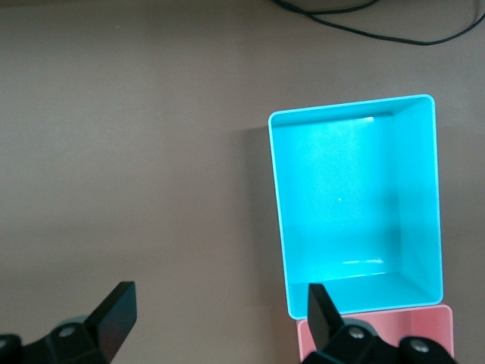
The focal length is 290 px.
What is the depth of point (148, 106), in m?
0.52
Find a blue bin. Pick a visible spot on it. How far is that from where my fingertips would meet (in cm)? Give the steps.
Where the fingertips would meet: pixel (225, 290), depth ~ 16.4 cm
Blue bin: pixel (356, 163), depth ~ 52.7 cm
Forward = object depth - fingertip depth = 52.7 - 16.4 = 36.3 cm
Right of the fingertips ~ 21.3 cm
Down from the fingertips ~ -9.5 cm
Distance = sqrt(forward**2 + right**2 + down**2) = sqrt(36.3**2 + 21.3**2 + (-9.5)**2) = 43.1 cm
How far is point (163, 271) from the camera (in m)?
0.55
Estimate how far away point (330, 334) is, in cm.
11.3
